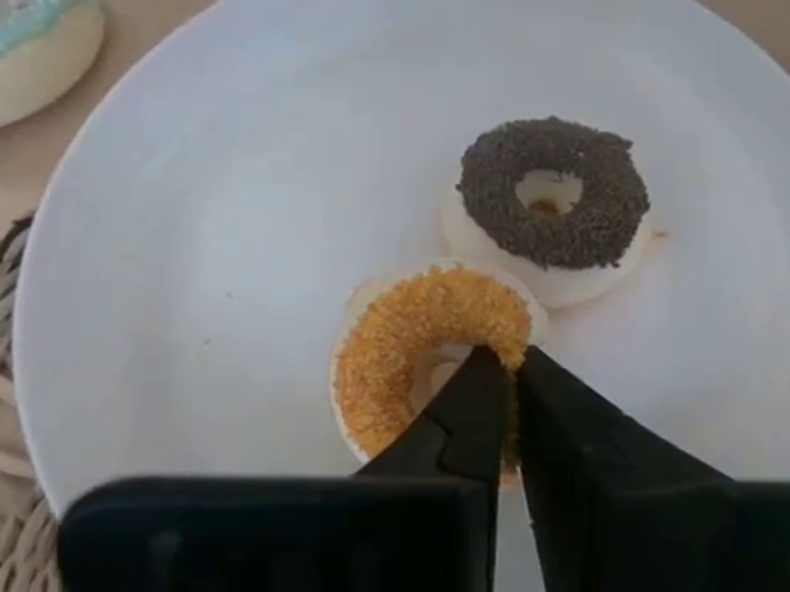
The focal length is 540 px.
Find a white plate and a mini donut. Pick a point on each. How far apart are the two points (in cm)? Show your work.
White plate: pixel (257, 171), depth ~ 15.0 cm
Mini donut: pixel (545, 208), depth ~ 12.5 cm
Gap in the image plane ~ 7.8 cm
Depth gap = 15.0 - 12.5 = 2.5 cm
Total distance = sqrt(gap in the image plane**2 + depth gap**2) = sqrt(7.8**2 + 2.5**2) = 8.2 cm
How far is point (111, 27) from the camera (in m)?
0.20
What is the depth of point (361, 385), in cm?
10.3
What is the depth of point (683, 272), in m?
0.14
